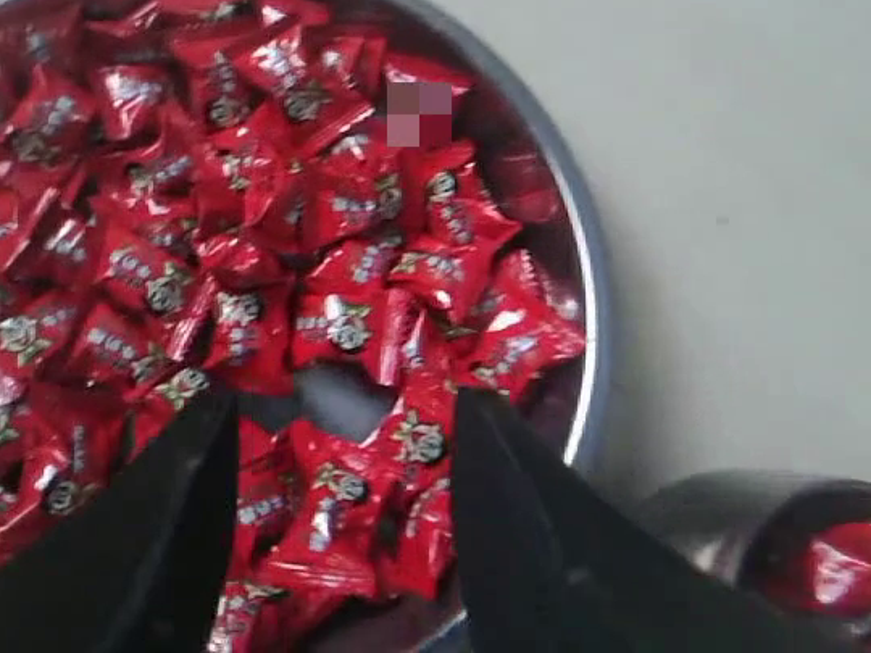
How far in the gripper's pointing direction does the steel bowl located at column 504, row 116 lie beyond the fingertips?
It's 14.7 cm.
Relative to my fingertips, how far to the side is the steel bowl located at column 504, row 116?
5.0 cm right to line up with the steel bowl located at column 504, row 116.
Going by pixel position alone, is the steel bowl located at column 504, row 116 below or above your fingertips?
The steel bowl located at column 504, row 116 appears above the fingertips in the image.
